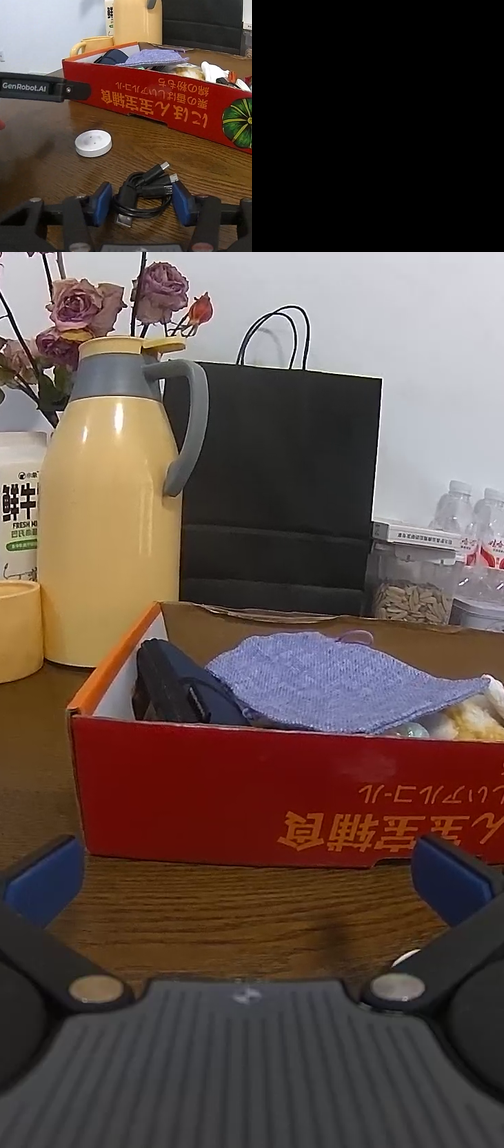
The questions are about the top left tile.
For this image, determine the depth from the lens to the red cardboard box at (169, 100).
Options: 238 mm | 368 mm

238 mm

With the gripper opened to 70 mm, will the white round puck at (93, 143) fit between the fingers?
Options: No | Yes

Yes

